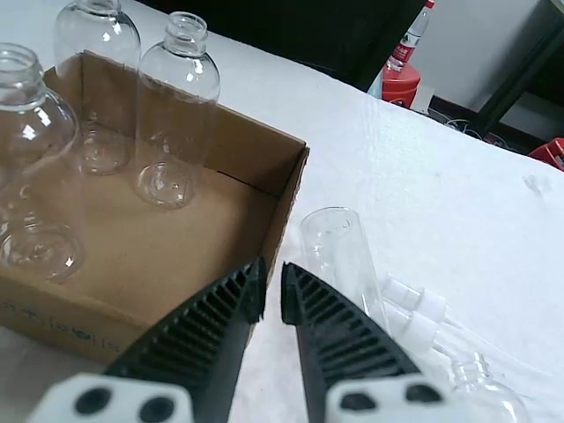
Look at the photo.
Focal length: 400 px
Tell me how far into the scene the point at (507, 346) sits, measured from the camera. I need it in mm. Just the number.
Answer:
270
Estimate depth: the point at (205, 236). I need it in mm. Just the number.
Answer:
242
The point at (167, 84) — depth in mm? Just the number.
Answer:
189
